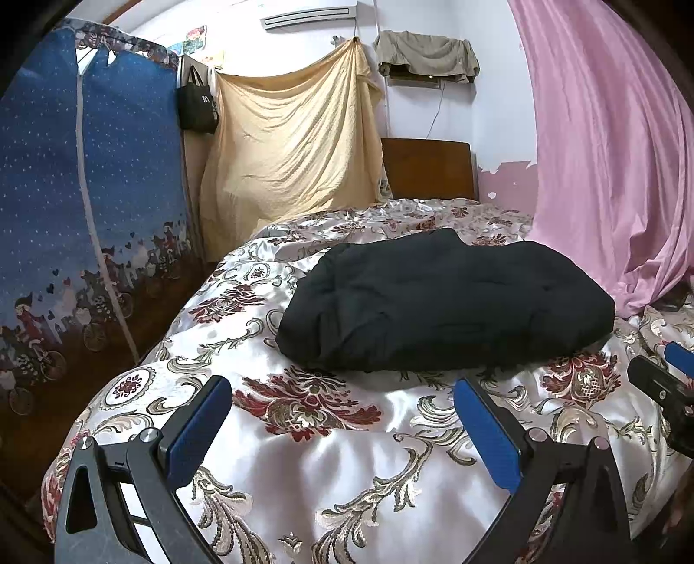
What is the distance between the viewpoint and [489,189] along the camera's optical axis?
164.3 centimetres

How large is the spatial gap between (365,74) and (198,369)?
6.889 ft

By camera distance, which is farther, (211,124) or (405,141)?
(405,141)

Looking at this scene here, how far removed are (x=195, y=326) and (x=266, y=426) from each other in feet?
0.884

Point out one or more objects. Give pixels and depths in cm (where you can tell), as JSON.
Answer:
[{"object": "floral satin bedspread", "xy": [330, 469], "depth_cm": 16.6}, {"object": "pink curtain", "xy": [607, 152]}, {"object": "wooden headboard", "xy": [427, 169], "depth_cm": 174.2}, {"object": "beige sheet", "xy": [295, 143], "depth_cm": 143.5}, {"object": "black garment", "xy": [443, 304], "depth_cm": 31.4}, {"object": "blue fabric wardrobe", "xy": [87, 195]}]

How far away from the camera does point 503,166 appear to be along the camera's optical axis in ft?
4.517

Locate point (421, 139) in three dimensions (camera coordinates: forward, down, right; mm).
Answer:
(1666, -1201, 586)

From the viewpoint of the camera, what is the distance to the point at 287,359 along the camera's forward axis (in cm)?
34.7

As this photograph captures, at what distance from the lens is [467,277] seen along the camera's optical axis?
0.333 meters

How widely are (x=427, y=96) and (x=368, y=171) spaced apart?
33.23 inches

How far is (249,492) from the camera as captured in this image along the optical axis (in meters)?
0.135

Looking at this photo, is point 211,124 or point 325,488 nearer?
point 325,488

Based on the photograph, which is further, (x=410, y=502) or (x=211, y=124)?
(x=211, y=124)

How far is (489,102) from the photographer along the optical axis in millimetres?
1268

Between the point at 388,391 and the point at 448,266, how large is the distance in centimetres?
19.0

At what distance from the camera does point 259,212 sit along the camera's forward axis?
1.358m

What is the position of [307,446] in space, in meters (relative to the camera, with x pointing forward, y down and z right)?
(0.180, 0.110, -0.027)

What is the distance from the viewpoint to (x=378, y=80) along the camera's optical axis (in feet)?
5.001
